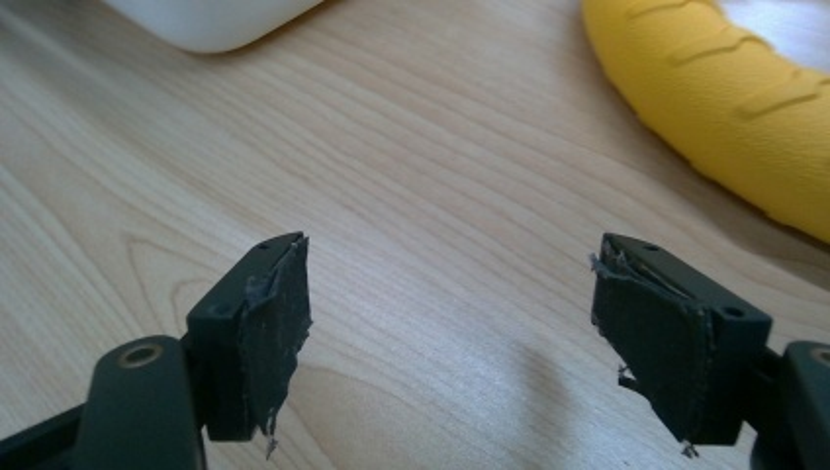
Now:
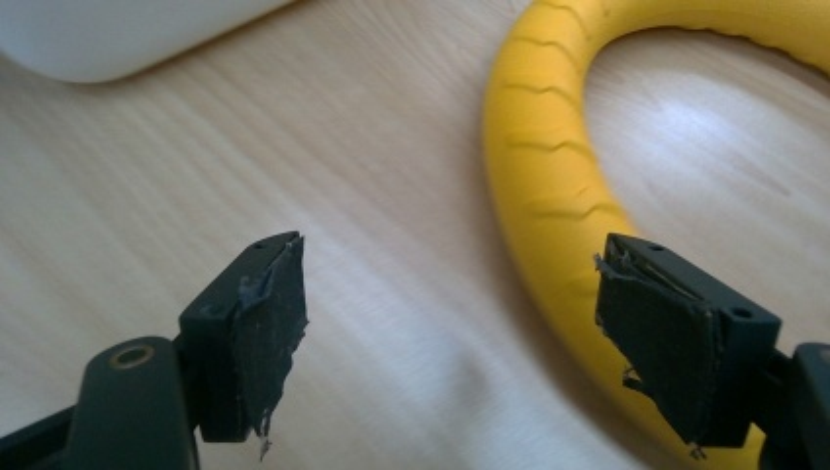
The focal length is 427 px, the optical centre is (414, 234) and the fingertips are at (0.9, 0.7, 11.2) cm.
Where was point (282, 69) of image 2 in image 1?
[381, 23]
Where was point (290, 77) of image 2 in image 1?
[390, 27]
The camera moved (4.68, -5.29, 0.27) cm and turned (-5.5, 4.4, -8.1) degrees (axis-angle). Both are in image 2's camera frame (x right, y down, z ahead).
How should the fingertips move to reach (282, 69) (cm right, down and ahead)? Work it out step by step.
Match in image 1: (381, 23)
Lens distortion: small
Corrected for the turn = (381, 23) rotated by (5.5, -4.4, 8.1) degrees = (380, -37)
Parallax in y = -37 - 69 = -106 px
Pixels from centre = -37 - 234 = -271 px
Depth = (focal length * move down - pixels from centre * move ahead) / parallax = (427 * (-5.29) - (-271) * 0.27) / (-106) = (-2258.83 - (-73.17)) / (-106) = -2185.66 / (-106) = 20.6 cm
Right of the camera = (x - centre x) * depth / focal length = (282 - 414) * 20.6 / 427 = -6.4 cm
Down from the camera = (y - centre y) * depth / focal length = (69 - 234) * 20.6 / 427 = -8.0 cm
From the fingertips = (right, down, depth) - fingertips = (-6.4, -8.0, 20.6) - (0.9, 0.7, 11.2) = (-7.3, -8.7, 9.4) cm
If I closed now, would that point be between the fingertips? no
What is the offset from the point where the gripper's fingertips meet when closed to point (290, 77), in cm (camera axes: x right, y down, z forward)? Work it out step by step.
Match in image 1: (390, 27)
Lens distortion: small
Corrected for the turn = (390, 27) rotated by (5.5, -4.4, 8.1) degrees = (389, -31)
Parallax in y = -31 - 77 = -108 px
Pixels from centre = -31 - 234 = -265 px
Depth = (focal length * move down - pixels from centre * move ahead) / parallax = (427 * (-5.29) - (-265) * 0.27) / (-108) = (-2258.83 - (-71.55)) / (-108) = -2187.28 / (-108) = 20.3 cm
Right of the camera = (x - centre x) * depth / focal length = (290 - 414) * 20.3 / 427 = -5.9 cm
Down from the camera = (y - centre y) * depth / focal length = (77 - 234) * 20.3 / 427 = -7.5 cm
From the fingertips = (right, down, depth) - fingertips = (-5.9, -7.5, 20.3) - (0.9, 0.7, 11.2) = (-6.8, -8.2, 9.1) cm
If I closed now, would that point be between the fingertips? no
